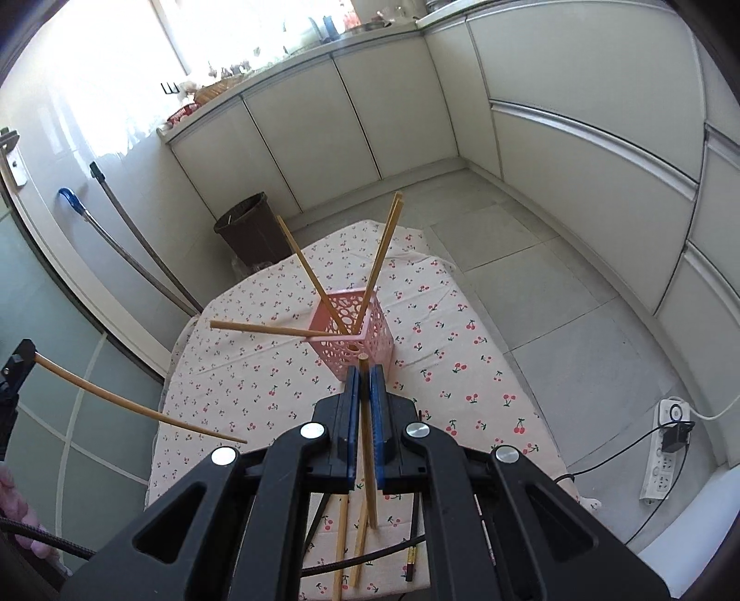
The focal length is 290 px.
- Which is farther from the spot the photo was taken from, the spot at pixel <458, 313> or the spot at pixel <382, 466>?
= spot at pixel <458, 313>
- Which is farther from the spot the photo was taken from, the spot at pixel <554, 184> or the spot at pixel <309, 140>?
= spot at pixel <309, 140>
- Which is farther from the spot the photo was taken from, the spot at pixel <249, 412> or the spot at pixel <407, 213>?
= spot at pixel <407, 213>
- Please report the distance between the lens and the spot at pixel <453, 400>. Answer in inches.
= 11.9
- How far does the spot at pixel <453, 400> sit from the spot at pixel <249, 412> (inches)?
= 11.7
